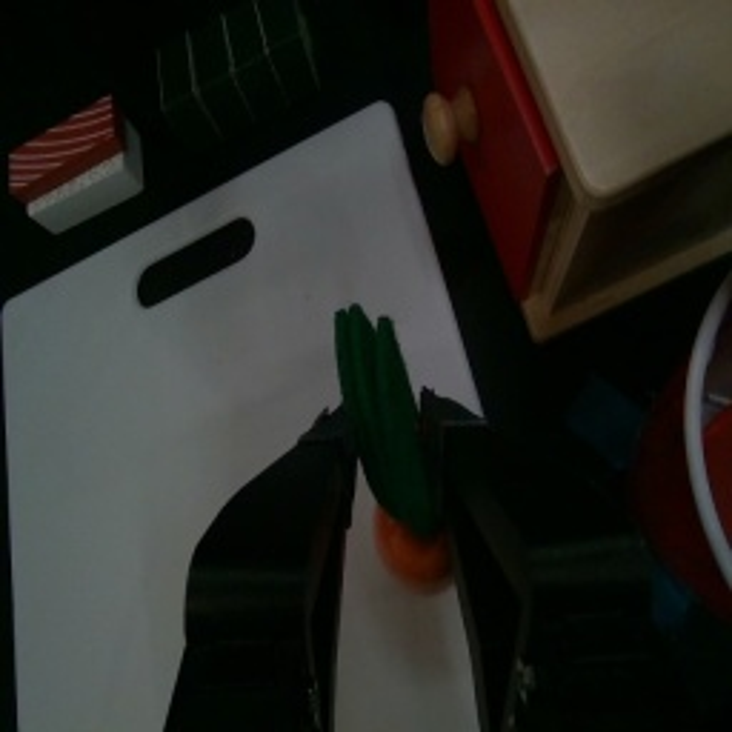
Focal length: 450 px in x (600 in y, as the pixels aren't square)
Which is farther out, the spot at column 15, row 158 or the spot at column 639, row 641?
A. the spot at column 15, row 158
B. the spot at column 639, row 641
A
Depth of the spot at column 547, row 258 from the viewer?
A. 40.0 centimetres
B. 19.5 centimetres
B
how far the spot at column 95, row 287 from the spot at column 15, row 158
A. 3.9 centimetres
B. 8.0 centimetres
B
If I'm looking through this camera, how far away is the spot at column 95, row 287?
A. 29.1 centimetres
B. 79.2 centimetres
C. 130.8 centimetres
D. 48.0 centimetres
A
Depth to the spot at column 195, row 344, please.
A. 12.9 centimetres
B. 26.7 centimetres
B
